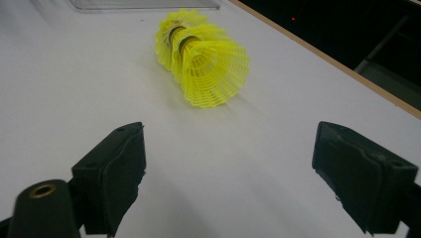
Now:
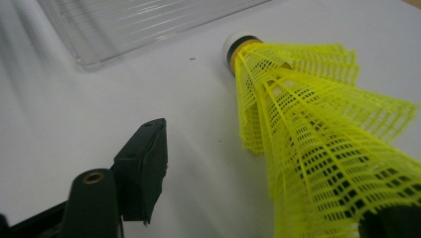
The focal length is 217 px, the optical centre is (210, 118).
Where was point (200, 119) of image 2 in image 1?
[141, 39]
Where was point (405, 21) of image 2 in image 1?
[263, 30]
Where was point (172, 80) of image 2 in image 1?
[129, 25]
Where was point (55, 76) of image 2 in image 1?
[61, 11]
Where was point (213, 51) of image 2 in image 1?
[154, 20]
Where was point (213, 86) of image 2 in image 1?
[151, 31]
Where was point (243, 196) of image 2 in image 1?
[158, 63]
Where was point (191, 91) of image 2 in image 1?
[138, 30]
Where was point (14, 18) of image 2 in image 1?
out of view
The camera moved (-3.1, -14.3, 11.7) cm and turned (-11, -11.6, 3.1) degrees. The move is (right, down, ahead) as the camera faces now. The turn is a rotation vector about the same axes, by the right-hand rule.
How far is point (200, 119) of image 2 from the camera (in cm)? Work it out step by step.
In image 1: (141, 39)
Lens distortion: small
Corrected for the turn = (141, 39) rotated by (11, 11.6, -3.1) degrees = (178, -4)
Shift in y = -4 - 119 = -123 px
Pixels from centre = -4 - 118 = -122 px
Depth = (focal length × move down - pixels from centre × move ahead) / shift = (217 × (-14.3) - (-122) × 11.7) / (-123) = (-3103.1 - (-1427.4)) / (-123) = -1675.7 / (-123) = 13.6 cm
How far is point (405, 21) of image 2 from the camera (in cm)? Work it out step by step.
In image 1: (263, 30)
Lens distortion: small
Corrected for the turn = (263, 30) rotated by (11, 11.6, -3.1) degrees = (315, -38)
Shift in x = 315 - 405 = -90 px
Pixels from centre = 315 - 210 = 105 px
Depth = (focal length × move right - pixels from centre × move ahead) / shift = (217 × (-3.1) - 105 × 11.7) / (-90) = (-672.7 - 1228.5) / (-90) = -1901.2 / (-90) = 21.1 cm
